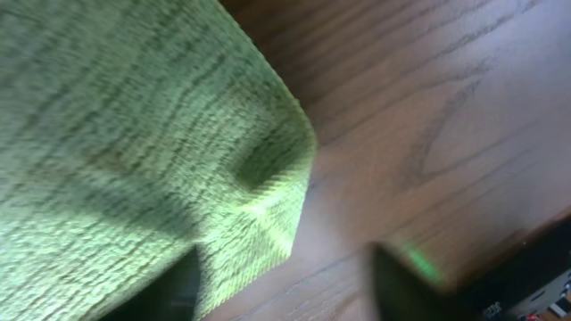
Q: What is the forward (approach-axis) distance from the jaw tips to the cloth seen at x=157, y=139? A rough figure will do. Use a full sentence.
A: The remaining forward travel before the fingers are even with the cloth seen at x=157, y=139 is 6 millimetres.
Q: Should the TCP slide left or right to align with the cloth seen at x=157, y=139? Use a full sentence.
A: To reach the cloth seen at x=157, y=139, the hand has to go left.
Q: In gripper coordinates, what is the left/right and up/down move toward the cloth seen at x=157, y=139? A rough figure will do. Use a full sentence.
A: In the gripper's own frame, pointing the fingers straight at the cloth seen at x=157, y=139 calls for a shift of 36 millimetres left and 42 millimetres up.
